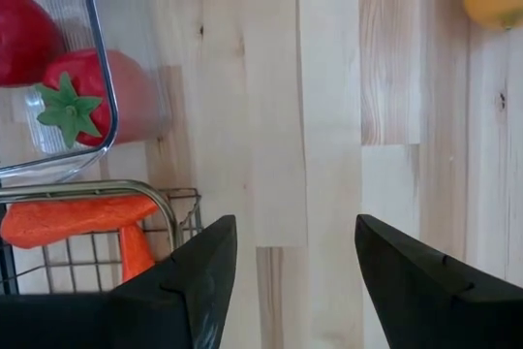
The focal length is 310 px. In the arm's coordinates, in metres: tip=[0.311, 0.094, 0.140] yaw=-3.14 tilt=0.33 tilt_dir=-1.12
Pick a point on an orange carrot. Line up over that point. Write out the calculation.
Orange carrot: at (41, 223)
Going straight down, the gripper lands at: (308, 190)
Gap right in the picture ≈ -0.206 m
Gap up in the picture ≈ -0.027 m
Picture right, in the arm's axes = (cos(yaw), sin(yaw)) = (cos(-3.14), sin(-3.14)) = (-1.000, -0.002)
Picture up, in the arm's axes = (-sin(yaw), cos(yaw)) = (0.002, -1.000)
Move = gap right * picture right + gap up * picture up = -0.206 * (-1.000, -0.002) + (-0.027) * (0.002, -1.000) = (0.206, 0.027) m
New position = tip + move = (0.311, 0.094) + (0.206, 0.027) = (0.517, 0.121) m
Distance to move = sqrt(0.206^2 + 0.027^2) = 0.208 m
Already lined up (within 0.02 m)? 0.208 >= 0.02, so no
